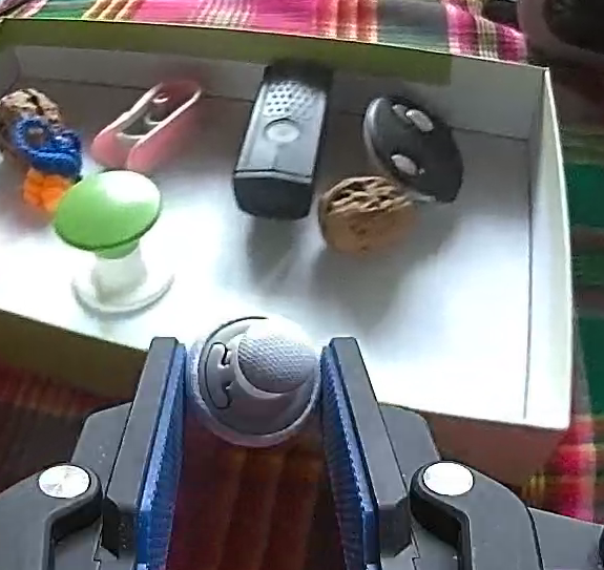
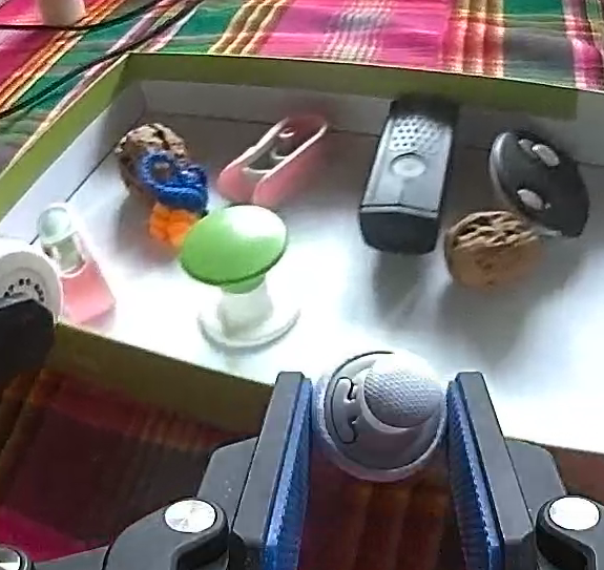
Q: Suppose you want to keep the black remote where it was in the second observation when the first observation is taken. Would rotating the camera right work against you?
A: Yes.
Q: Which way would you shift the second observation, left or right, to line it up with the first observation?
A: Left.
